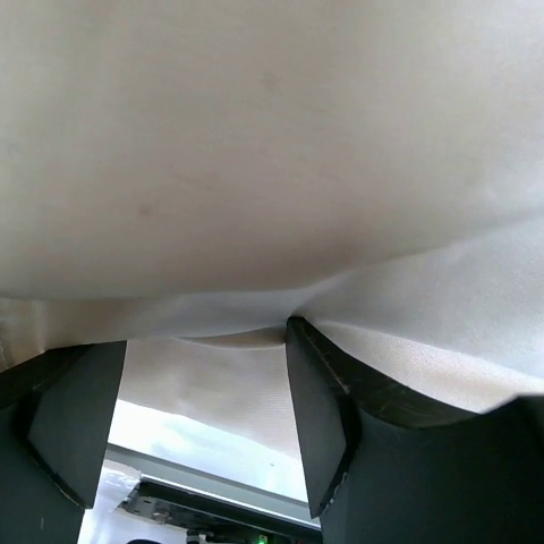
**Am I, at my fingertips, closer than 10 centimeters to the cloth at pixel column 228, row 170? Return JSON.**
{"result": true}

